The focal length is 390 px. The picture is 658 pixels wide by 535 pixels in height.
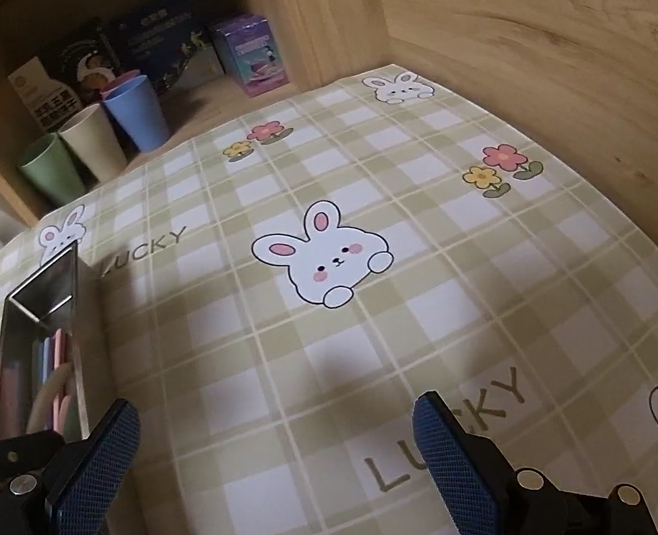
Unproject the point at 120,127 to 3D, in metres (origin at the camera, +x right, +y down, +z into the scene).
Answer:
(-0.293, -0.212, 0.479)

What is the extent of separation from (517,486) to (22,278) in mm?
480

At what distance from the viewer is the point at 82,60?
0.469 m

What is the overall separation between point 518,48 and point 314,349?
0.311 metres

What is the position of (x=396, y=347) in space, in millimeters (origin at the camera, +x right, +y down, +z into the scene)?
(38, 43, 210)

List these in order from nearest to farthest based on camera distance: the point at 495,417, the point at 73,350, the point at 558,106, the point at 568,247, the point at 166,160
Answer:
the point at 495,417 < the point at 73,350 < the point at 568,247 < the point at 558,106 < the point at 166,160

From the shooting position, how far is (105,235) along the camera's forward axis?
0.348 m

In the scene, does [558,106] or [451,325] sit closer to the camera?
[451,325]

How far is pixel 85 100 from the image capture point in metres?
0.513

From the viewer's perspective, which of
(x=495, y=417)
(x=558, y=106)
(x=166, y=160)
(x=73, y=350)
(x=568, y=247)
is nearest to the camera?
(x=495, y=417)

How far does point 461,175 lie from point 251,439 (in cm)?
24.7

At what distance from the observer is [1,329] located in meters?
0.234

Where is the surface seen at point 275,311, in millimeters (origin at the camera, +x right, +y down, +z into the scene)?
(-33, 28, 241)

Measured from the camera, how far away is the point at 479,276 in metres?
0.230

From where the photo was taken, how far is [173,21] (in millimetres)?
554

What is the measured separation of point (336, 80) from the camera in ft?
1.544

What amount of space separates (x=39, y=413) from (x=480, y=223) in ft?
1.124

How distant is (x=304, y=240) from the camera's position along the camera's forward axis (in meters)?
0.280

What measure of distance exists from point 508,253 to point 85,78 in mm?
642

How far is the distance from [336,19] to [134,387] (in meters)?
0.463

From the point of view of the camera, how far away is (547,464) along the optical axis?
14.9 cm

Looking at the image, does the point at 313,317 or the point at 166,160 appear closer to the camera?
the point at 313,317
